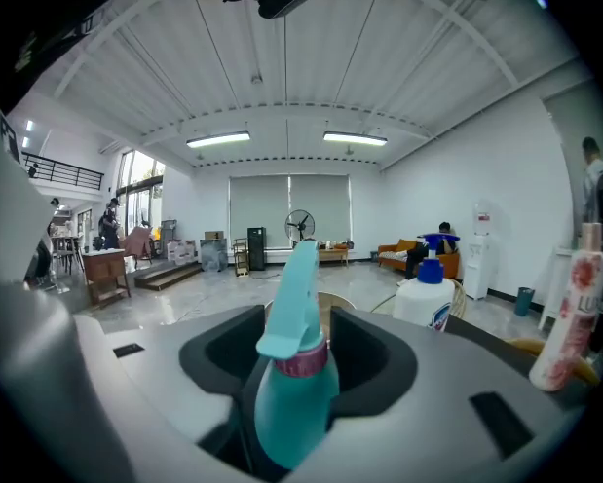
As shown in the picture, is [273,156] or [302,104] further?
[273,156]

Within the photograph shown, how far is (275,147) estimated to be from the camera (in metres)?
2.897

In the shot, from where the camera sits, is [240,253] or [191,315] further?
[240,253]

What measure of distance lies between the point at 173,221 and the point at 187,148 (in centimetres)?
210.8

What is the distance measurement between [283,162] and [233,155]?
1.336 meters

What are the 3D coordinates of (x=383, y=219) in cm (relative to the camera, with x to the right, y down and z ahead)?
(232.1, -60.8, 381.2)

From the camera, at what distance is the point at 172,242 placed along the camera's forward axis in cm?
287.1

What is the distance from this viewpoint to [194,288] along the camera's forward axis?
2.109m

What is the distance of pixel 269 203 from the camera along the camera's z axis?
12.417 feet

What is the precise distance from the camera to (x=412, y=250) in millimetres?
2055

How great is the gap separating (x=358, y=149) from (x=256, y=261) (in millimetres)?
3579

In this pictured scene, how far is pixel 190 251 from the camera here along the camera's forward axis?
3.263 metres

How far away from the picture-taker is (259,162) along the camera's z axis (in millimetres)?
3593

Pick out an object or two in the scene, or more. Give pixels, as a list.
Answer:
- spray bottle [297,400]

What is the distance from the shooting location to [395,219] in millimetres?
3389

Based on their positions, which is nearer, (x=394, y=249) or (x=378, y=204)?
(x=394, y=249)

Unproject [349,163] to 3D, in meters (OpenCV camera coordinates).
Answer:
(1.349, -2.198, 3.697)

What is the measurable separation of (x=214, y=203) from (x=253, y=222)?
125.7 centimetres
